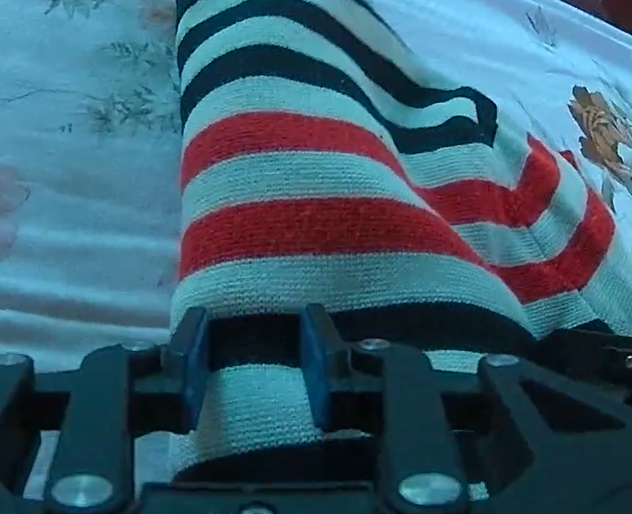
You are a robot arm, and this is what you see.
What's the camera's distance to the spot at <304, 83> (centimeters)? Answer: 21.2
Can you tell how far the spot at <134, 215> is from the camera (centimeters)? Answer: 21.6
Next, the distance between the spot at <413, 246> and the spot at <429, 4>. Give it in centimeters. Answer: 31.4
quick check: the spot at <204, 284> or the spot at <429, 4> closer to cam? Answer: spot at <204, 284>
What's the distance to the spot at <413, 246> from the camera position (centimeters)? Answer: 17.8
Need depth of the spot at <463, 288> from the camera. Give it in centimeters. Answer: 17.8
